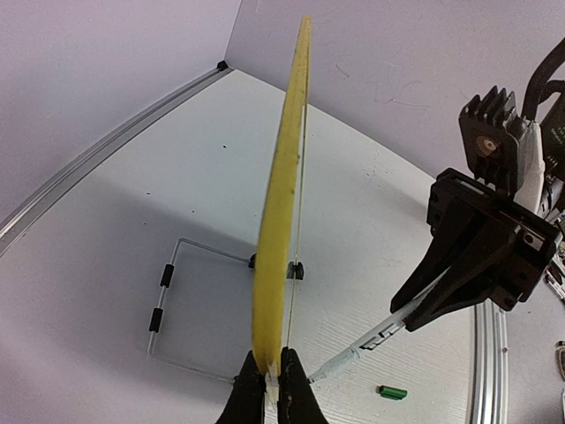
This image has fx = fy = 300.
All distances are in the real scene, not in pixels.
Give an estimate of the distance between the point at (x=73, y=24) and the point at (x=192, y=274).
37.0 centimetres.
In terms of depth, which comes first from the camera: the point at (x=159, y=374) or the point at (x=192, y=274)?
The point at (x=159, y=374).
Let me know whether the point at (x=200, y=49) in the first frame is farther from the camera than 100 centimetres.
No.
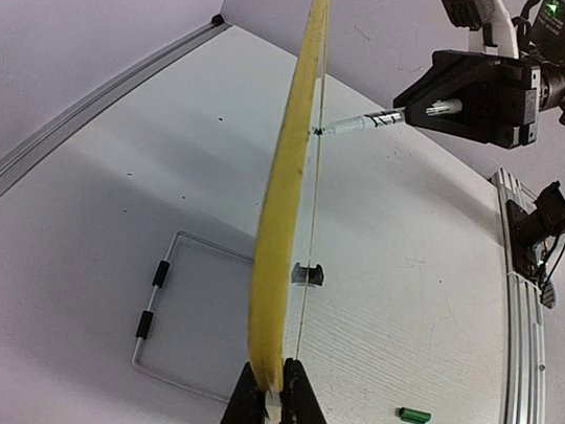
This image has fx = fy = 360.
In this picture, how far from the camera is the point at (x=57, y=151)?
37.9 centimetres.
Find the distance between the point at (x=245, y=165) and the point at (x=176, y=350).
26.2 centimetres.
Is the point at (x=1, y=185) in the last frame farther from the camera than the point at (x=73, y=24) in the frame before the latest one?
Yes.
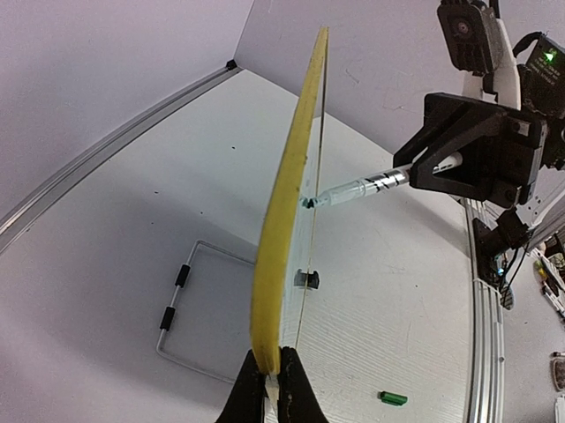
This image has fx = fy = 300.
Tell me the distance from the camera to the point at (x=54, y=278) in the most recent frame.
28.3 centimetres.
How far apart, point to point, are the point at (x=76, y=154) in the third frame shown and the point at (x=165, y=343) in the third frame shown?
33.2 centimetres.
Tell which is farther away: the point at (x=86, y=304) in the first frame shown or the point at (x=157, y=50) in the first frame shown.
The point at (x=157, y=50) in the first frame shown.
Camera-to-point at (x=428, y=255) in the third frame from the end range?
16.6 centimetres.
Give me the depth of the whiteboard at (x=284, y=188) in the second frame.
6.2 centimetres.
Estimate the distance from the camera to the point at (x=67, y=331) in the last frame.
25.6 centimetres.
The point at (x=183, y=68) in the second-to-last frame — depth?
55.7 centimetres.
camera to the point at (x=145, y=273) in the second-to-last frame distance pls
34.4 centimetres.
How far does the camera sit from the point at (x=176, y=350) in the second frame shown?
31.2 centimetres.
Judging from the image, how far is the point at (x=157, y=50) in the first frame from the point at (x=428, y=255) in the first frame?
55.7 centimetres.
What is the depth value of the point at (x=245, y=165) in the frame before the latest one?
48.0 centimetres.
